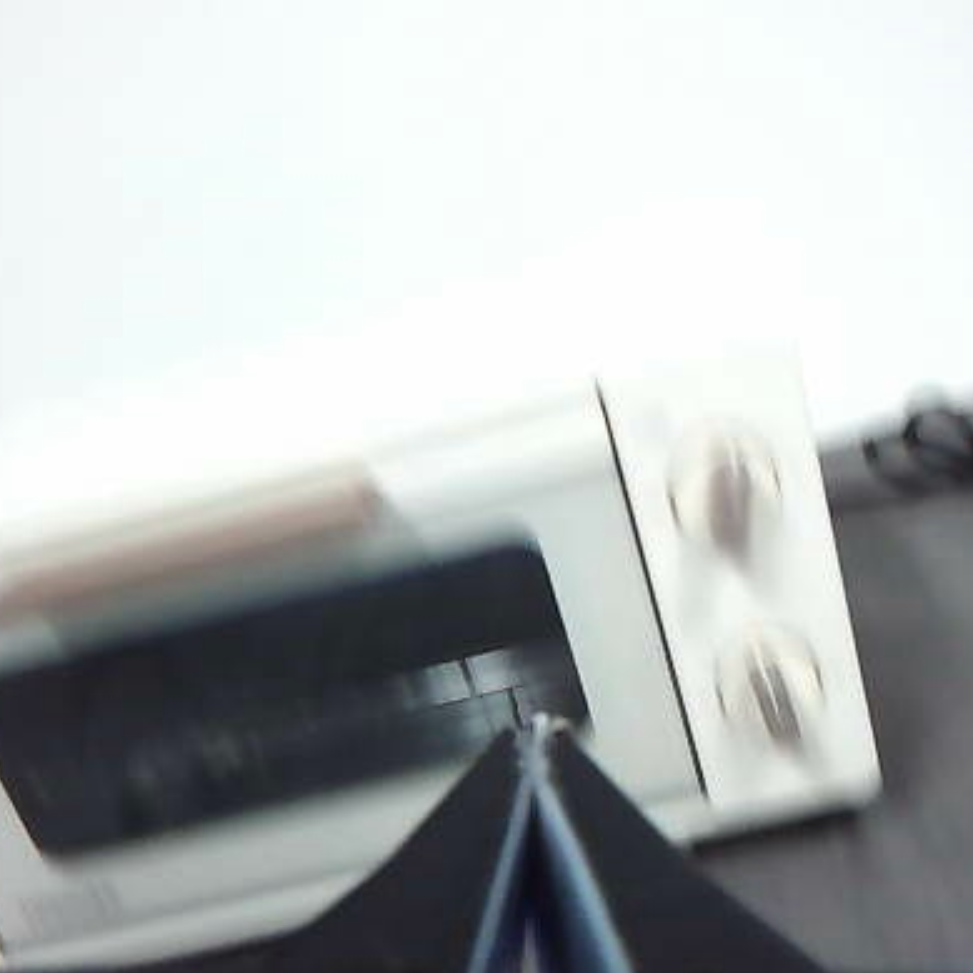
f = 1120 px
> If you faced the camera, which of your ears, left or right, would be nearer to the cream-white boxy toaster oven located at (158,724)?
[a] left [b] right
b
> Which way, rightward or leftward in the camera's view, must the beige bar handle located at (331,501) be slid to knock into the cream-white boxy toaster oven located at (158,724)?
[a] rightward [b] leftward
b
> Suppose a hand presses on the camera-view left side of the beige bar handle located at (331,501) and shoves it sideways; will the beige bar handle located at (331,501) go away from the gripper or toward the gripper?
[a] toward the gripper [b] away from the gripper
a
